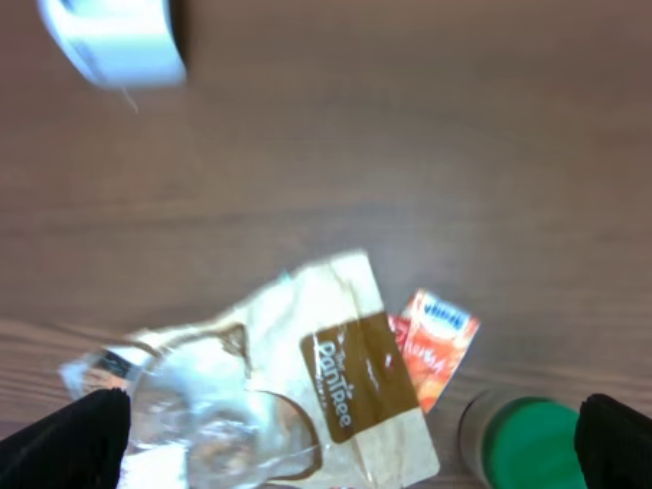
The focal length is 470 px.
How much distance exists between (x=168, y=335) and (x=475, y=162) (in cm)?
26.9

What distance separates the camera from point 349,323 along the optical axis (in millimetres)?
307

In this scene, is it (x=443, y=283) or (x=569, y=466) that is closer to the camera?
(x=569, y=466)

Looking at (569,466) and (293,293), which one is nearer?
(569,466)

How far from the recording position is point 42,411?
1.172 ft

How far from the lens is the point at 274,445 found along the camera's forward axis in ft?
0.985

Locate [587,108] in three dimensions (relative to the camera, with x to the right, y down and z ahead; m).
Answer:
(0.221, -0.114, 0.379)

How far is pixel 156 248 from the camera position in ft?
1.243

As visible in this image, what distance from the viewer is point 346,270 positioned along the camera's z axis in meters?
0.321

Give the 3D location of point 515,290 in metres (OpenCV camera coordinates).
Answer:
(0.146, 0.035, 0.351)

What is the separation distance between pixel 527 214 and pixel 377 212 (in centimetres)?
12.0

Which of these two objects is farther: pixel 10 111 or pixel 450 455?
pixel 10 111

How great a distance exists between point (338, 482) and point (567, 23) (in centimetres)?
41.5

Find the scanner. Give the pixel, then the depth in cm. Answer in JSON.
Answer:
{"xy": [114, 29], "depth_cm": 35.8}

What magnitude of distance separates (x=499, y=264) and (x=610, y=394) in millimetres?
123

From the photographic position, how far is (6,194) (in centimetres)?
39.9

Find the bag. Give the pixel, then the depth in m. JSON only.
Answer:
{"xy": [316, 377], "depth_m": 0.293}

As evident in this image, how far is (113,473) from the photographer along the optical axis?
94 mm

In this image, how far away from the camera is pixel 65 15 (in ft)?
1.173
